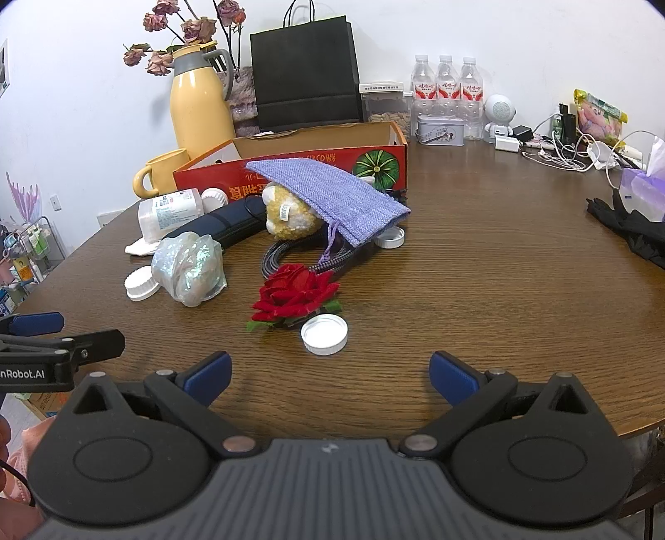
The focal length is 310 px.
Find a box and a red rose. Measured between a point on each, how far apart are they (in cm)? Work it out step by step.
Box: at (361, 148), depth ≈ 34.9 cm
Red rose: at (294, 291), depth ≈ 20.0 cm
Difference in the image plane ≈ 17.4 cm
Depth difference = 34.9 - 20.0 = 14.9 cm
Total distance = √(difference in the image plane² + depth difference²) = √(17.4² + 14.9²) = 22.9 cm
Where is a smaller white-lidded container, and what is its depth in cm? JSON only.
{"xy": [162, 214], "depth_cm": 32.8}
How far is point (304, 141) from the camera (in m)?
0.561
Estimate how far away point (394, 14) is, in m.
0.563
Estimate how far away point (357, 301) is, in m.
0.233
